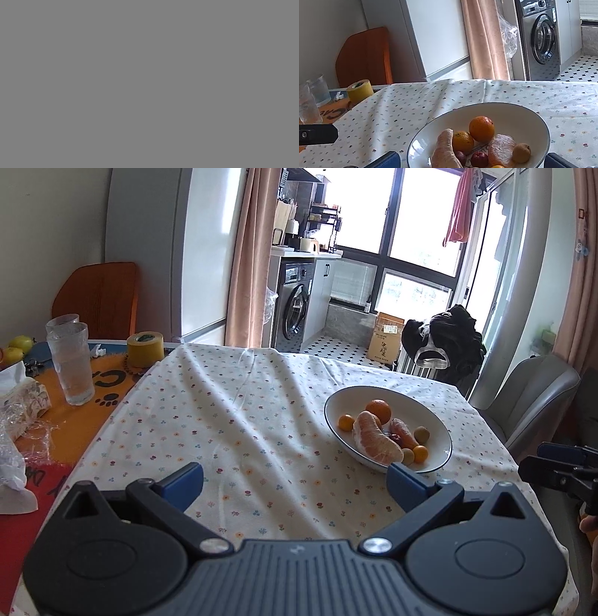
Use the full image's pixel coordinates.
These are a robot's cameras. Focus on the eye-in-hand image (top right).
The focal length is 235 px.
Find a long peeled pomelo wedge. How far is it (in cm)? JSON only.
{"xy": [446, 162], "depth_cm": 30.3}
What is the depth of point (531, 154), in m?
0.308
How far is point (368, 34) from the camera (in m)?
1.266
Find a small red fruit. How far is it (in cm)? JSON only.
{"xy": [479, 158], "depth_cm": 31.6}
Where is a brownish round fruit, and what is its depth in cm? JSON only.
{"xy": [521, 152], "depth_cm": 30.6}
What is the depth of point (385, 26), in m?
1.241
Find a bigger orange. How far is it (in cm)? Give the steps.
Pixel: (481, 128)
Opposite edges: (473, 138), (491, 120)
Size in the image = sqrt((491 - 473)^2 + (138 - 120)^2) = 25 px
Actual size: about 4.0 cm
Distance from the camera = focal length * actual size / size in the image = 235 * 4.0 / 25 = 37.6 cm
